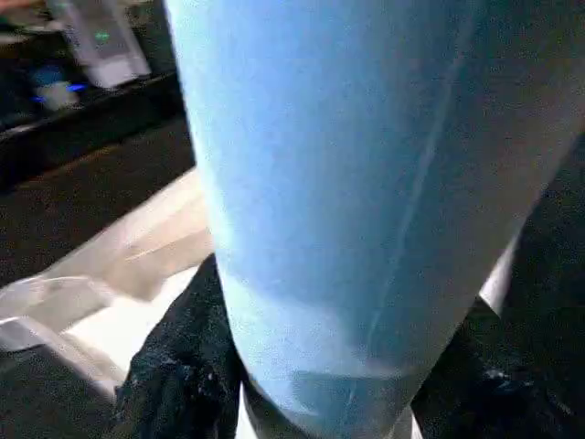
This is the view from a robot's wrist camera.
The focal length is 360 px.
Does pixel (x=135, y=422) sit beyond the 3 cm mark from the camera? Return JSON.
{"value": true}
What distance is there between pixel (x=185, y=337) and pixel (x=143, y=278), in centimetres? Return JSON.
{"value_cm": 26.5}
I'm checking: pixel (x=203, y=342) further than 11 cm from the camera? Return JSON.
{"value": false}
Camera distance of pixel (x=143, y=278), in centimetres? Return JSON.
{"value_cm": 30.8}
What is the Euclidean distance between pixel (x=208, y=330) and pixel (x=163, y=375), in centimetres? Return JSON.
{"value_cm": 1.2}
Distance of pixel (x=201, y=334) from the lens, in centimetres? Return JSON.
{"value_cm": 6.9}
